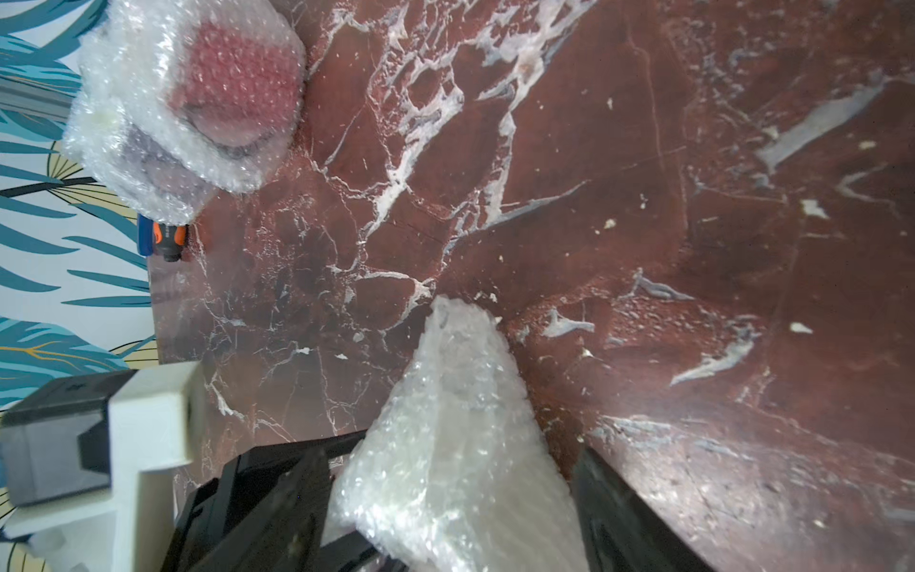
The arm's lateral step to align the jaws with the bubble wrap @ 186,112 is 6.8 inches to the left.
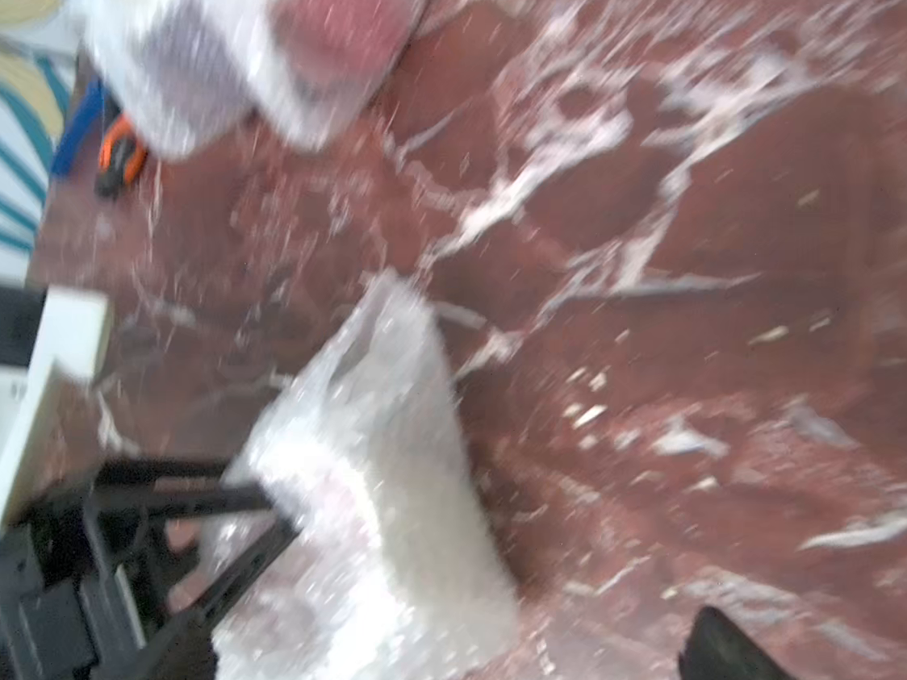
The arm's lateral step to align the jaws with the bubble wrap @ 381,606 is 0.9 inches to the left.
